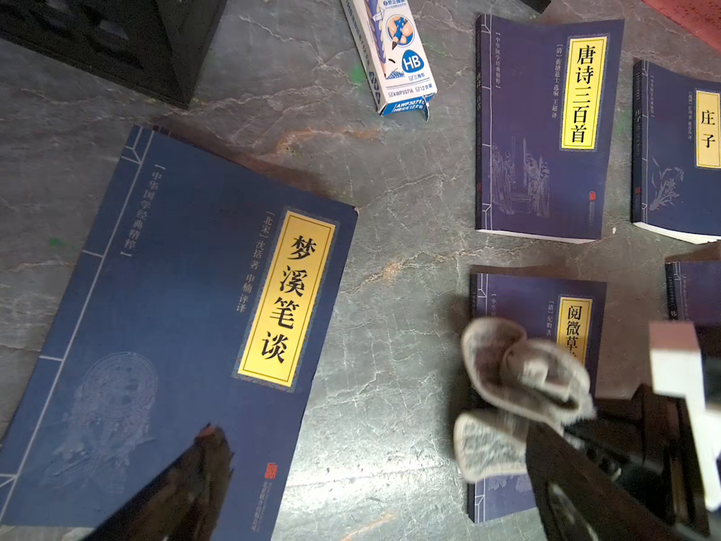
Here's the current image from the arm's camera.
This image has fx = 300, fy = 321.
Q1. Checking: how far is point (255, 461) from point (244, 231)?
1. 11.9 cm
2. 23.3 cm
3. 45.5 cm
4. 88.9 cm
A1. 1

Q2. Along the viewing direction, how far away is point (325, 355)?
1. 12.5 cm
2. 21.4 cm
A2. 2

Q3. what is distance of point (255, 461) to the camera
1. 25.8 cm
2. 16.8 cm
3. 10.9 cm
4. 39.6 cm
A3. 2

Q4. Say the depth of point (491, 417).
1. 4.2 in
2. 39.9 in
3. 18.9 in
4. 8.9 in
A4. 4

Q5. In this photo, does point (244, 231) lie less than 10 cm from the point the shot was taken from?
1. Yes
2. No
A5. 2

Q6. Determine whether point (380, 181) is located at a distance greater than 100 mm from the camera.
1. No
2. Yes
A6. 2

